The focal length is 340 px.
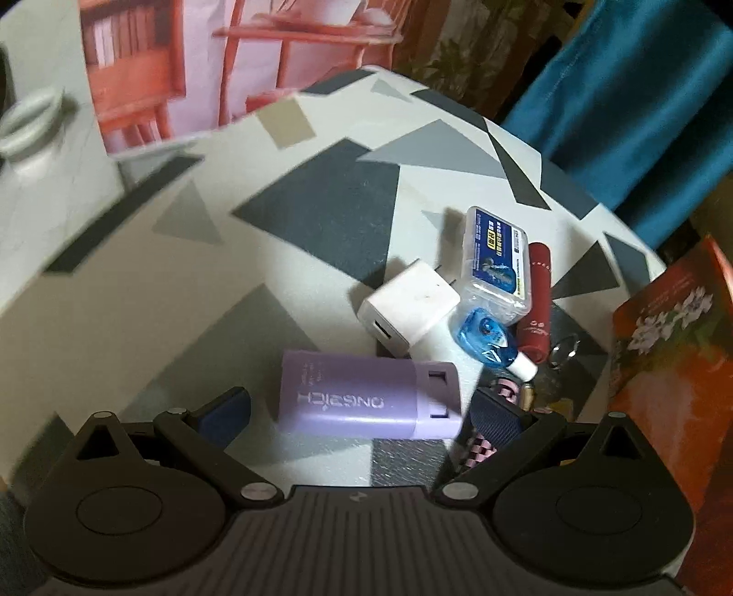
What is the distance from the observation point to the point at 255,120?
27.0 centimetres

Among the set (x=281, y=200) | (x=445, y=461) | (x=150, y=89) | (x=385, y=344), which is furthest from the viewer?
(x=150, y=89)

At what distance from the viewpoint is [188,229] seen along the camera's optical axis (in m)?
0.20

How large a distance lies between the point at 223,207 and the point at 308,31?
65.6 cm

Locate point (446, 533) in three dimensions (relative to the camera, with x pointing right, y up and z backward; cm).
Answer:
(1.5, -3.8, -4.8)

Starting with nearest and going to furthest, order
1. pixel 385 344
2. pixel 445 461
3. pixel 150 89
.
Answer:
pixel 445 461, pixel 385 344, pixel 150 89

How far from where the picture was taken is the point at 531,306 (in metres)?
0.21

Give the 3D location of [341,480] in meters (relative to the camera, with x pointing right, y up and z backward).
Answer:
(-0.009, -0.083, -0.152)

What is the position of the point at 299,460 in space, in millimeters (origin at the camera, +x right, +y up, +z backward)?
(-29, -72, -151)

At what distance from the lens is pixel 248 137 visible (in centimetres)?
25.5

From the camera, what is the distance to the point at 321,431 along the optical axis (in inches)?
5.74

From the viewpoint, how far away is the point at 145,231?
0.19 m

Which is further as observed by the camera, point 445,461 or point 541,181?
point 541,181

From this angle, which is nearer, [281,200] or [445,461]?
[445,461]

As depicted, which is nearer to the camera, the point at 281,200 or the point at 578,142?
the point at 281,200

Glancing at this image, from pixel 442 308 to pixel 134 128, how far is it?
0.79 metres

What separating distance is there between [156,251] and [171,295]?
36mm

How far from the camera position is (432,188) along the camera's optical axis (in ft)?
0.90

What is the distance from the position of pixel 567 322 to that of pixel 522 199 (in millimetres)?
139

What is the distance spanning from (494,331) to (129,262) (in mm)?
228

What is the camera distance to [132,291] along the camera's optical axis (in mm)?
168

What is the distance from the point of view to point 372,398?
147 millimetres

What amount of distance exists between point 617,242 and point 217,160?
1.481ft
